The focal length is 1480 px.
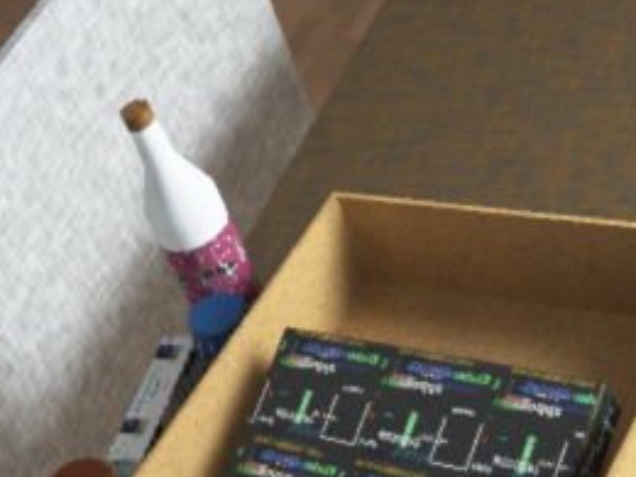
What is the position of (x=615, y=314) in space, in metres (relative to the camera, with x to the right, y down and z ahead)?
(0.277, 0.072, 1.430)

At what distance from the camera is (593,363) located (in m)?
1.391

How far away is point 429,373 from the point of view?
1.299 meters

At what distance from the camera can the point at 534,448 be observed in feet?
4.002

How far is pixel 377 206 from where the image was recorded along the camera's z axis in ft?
4.873

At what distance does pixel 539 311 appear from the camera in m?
1.463

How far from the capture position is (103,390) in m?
1.955

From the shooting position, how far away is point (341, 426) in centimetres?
131.1

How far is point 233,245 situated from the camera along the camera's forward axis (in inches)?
58.83

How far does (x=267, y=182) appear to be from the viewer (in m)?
2.318

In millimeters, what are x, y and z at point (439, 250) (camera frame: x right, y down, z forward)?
(118, 13, 1488)
